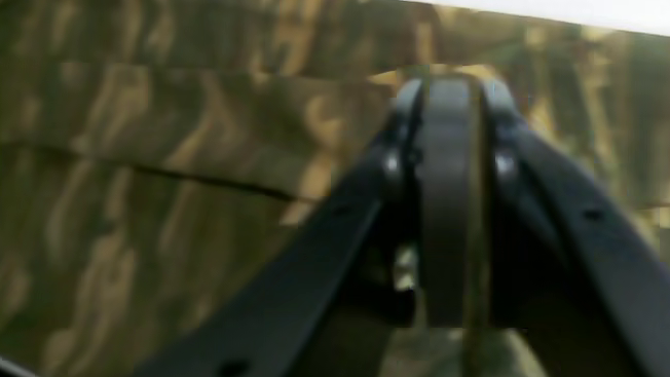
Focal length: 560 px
farther one between point 588,253 and point 68,90 ... point 68,90
estimated depth of point 583,109 (cm) ... 20.5
distance from point 294,293 to point 31,299 (cm) ... 34.5
estimated depth of point 31,299 (cm) ... 37.1
distance camera to point 113,366 (cm) ... 32.9
greater camera distance (point 296,15, point 294,293) ... point 296,15
dist point 588,253 to point 68,90 (cm) ... 36.2
